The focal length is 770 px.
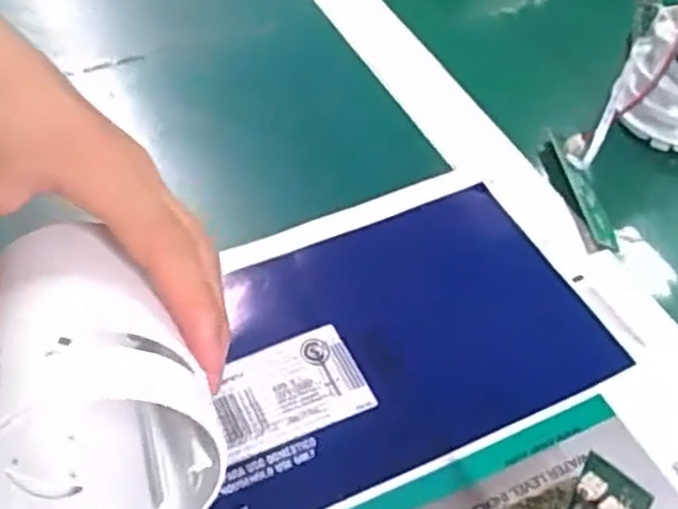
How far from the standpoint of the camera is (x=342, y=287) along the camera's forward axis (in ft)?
1.16

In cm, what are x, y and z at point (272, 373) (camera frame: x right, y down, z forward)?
(-2.8, 5.0, 32.1)

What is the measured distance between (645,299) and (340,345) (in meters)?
0.14

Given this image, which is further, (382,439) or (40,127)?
(382,439)

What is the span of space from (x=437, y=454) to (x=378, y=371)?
0.04 m

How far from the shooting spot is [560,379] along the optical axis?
32.0 centimetres

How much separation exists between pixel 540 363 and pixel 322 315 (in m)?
0.10

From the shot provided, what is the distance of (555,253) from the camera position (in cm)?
36.7

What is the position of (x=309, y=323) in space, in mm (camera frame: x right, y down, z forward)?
(-13, 31, 339)

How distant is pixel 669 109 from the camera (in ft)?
1.30

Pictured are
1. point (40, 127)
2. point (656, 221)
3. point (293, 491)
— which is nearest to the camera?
point (40, 127)

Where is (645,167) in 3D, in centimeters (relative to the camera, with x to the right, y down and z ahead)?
(31.7, -8.9, 81.1)

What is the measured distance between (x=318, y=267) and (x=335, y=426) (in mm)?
84

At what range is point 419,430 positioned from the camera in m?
0.31

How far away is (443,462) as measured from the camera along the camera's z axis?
296 mm

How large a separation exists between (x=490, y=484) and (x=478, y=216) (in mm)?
135

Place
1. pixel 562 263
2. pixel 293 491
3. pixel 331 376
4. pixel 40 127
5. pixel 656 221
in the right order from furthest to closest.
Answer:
pixel 656 221, pixel 562 263, pixel 331 376, pixel 293 491, pixel 40 127

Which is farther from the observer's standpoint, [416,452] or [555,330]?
[555,330]

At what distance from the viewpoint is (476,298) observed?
0.35 meters

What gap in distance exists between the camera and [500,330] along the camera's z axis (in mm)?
337

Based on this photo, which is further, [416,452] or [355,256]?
[355,256]

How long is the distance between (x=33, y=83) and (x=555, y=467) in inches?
9.15

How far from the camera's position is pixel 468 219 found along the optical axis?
0.37 metres
